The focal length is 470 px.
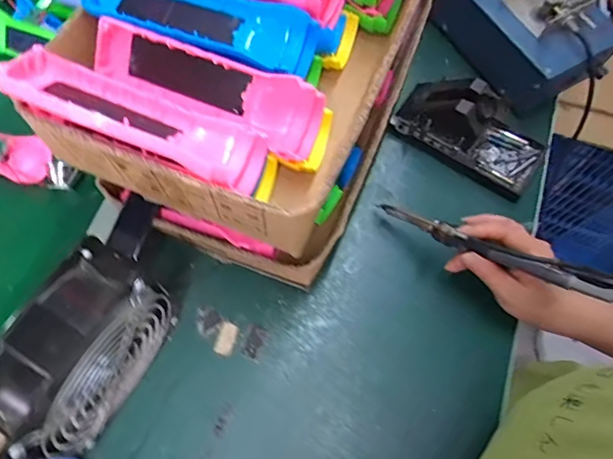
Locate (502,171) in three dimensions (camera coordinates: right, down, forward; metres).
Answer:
(0.208, -0.062, 0.514)

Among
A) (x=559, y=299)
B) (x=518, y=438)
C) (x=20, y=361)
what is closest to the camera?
(x=20, y=361)

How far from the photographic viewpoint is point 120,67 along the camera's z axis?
13.16 inches

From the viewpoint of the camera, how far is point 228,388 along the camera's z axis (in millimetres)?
427

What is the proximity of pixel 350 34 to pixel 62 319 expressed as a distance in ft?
1.008

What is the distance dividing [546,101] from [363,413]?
0.395 metres

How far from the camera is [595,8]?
494 mm

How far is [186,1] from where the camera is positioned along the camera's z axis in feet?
1.114

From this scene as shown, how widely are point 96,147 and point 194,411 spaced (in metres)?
0.255

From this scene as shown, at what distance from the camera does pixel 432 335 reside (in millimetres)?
471

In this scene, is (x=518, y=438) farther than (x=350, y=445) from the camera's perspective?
No

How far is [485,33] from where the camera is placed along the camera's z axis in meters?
0.525

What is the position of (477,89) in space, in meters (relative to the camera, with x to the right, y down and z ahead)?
(0.171, -0.140, 0.480)

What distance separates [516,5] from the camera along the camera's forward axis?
0.509m

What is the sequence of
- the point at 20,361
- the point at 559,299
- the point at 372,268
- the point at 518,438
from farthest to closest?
the point at 372,268 > the point at 559,299 > the point at 518,438 > the point at 20,361

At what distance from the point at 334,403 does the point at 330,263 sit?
0.133 meters

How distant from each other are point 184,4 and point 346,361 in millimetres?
334

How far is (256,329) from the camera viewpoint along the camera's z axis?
17.64 inches

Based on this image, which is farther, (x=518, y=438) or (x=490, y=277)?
(x=490, y=277)

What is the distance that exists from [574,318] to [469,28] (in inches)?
13.08

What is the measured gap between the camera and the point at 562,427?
29.9 cm

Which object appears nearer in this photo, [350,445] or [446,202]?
[350,445]

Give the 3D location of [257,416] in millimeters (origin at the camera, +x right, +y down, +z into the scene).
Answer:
(-45, 169, 422)
